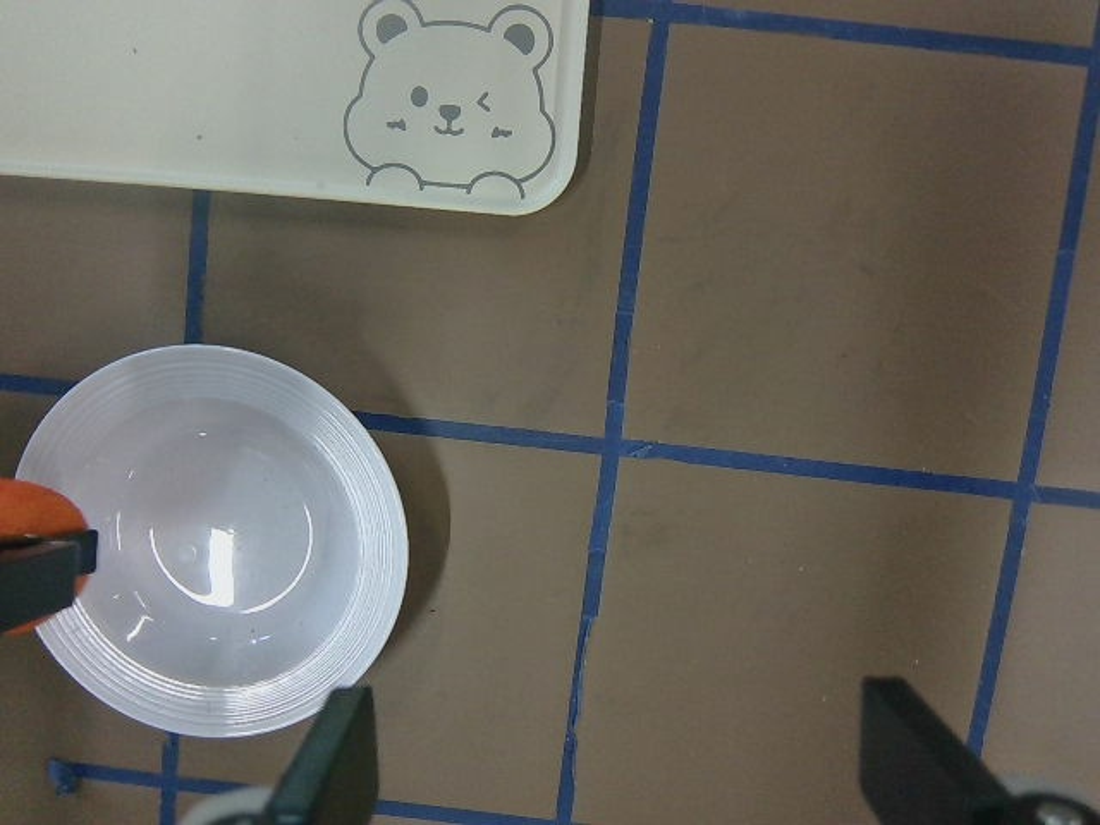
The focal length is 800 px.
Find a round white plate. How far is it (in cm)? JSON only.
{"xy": [238, 497], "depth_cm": 46.5}
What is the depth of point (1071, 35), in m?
0.426
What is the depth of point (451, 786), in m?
0.491
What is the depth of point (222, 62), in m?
0.438
